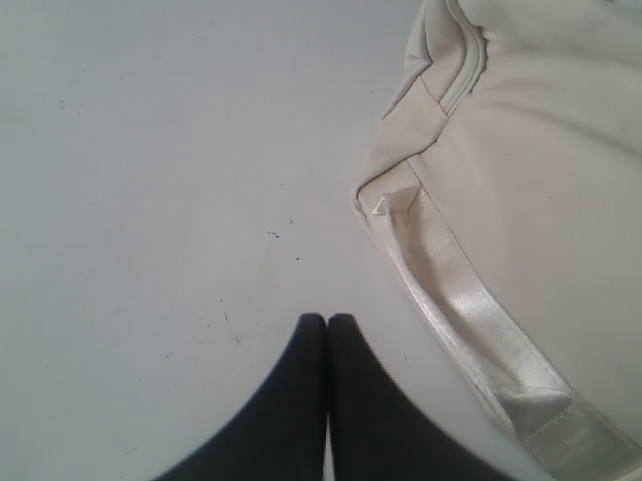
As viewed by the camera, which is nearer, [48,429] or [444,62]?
[48,429]

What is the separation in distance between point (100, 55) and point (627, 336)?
519mm

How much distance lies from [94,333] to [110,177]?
13.8cm

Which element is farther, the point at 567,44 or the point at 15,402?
the point at 15,402

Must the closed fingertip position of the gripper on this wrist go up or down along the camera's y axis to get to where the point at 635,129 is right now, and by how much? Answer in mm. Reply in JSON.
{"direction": "up", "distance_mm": 67}

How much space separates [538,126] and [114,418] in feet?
0.81

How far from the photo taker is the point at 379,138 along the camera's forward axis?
358 millimetres

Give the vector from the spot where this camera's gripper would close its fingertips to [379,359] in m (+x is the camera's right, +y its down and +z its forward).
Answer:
(0.030, 0.042, 0.138)

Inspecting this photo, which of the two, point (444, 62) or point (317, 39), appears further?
point (317, 39)

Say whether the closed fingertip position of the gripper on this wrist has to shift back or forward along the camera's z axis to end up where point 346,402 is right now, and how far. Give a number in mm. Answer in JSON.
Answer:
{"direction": "back", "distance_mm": 41}

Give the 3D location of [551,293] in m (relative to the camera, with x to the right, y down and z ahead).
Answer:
(0.101, 0.033, 0.217)

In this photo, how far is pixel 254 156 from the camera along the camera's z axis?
0.39 meters

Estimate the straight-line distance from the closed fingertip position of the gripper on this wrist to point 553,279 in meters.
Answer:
0.14

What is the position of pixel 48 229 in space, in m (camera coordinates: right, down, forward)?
(-0.179, 0.008, 0.330)

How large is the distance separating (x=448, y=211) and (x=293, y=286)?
0.328 ft

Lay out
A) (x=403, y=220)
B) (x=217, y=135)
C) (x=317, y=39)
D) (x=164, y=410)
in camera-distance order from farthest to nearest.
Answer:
(x=317, y=39) → (x=217, y=135) → (x=403, y=220) → (x=164, y=410)

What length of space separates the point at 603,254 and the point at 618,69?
7.4 cm

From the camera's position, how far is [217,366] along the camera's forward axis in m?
0.26

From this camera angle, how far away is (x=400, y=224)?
29.3cm

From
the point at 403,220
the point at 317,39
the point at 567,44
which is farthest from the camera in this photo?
the point at 317,39

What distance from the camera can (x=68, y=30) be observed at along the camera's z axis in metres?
0.56

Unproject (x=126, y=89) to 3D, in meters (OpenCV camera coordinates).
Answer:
(-0.180, -0.120, 0.465)

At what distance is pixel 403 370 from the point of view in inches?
9.95

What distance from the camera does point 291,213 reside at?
337 millimetres

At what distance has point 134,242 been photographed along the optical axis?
1.054 ft

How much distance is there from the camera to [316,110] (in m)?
0.43

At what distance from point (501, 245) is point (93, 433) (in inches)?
8.43
